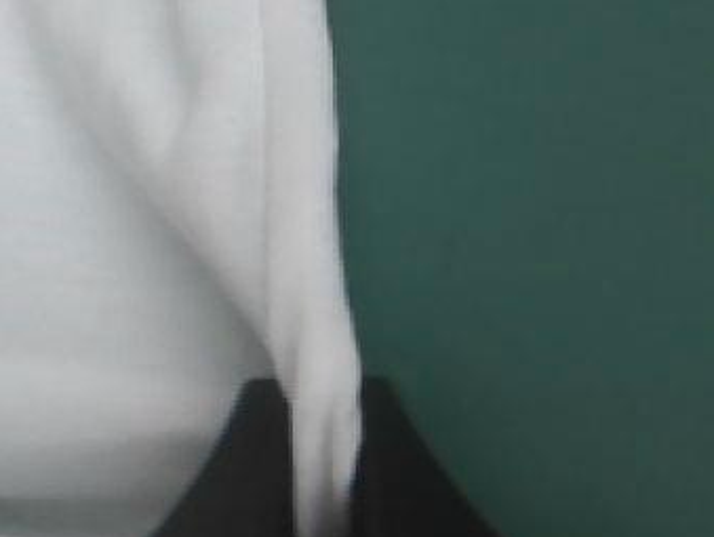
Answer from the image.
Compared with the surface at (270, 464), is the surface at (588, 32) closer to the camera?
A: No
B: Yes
A
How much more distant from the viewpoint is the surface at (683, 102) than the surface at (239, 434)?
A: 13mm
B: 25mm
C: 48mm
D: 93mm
D
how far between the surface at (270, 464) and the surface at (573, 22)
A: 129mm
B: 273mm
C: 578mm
A
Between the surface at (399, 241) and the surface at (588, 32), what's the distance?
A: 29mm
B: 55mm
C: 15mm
B
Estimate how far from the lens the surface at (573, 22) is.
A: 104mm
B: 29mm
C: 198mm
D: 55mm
C
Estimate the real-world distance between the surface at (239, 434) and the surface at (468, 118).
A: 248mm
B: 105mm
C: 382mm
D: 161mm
B
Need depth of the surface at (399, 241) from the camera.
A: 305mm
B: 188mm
B
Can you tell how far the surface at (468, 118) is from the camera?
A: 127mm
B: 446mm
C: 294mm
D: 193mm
D
